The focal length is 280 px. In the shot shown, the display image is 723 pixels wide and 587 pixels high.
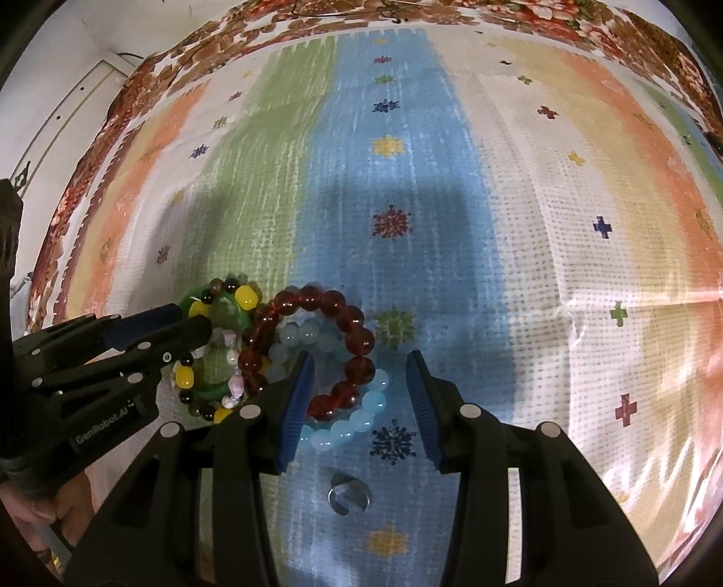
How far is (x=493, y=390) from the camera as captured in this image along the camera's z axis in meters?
0.12

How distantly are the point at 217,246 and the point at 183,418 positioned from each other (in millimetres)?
124

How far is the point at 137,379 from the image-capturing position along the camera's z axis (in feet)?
0.25

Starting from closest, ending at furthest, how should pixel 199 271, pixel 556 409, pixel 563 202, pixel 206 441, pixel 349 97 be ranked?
pixel 206 441 < pixel 556 409 < pixel 563 202 < pixel 199 271 < pixel 349 97

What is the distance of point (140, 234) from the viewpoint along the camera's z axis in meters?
0.21

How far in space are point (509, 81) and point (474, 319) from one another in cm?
24.4

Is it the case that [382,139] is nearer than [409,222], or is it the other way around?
[409,222]

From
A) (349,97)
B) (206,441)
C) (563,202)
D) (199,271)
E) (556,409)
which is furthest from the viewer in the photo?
(349,97)

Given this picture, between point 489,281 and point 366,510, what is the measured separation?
0.14 metres

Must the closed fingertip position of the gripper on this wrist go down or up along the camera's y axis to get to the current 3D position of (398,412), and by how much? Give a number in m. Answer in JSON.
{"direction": "down", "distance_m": 0.021}

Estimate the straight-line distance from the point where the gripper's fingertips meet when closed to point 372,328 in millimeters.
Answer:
21

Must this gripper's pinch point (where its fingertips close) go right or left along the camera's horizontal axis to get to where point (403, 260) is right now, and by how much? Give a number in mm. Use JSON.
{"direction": "right", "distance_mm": 22}

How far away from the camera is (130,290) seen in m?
0.19

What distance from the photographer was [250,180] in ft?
0.63

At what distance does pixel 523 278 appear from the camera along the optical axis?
0.13m

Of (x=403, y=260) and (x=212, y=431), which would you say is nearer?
(x=212, y=431)

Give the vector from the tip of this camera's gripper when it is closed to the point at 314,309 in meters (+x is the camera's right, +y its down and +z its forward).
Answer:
(-0.026, -0.028, 0.016)

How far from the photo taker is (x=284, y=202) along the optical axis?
17.7 centimetres

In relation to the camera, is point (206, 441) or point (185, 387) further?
point (185, 387)

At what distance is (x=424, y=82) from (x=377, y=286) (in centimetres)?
20.4

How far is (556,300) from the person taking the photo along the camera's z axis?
122 mm

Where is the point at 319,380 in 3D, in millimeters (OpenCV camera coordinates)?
(-21, 45, 136)

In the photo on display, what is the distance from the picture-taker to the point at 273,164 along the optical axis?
191 mm

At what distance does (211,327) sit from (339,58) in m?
0.33

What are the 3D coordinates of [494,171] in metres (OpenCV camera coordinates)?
(0.085, -0.078, 0.151)

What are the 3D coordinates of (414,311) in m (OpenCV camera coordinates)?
(0.027, 0.009, 0.137)
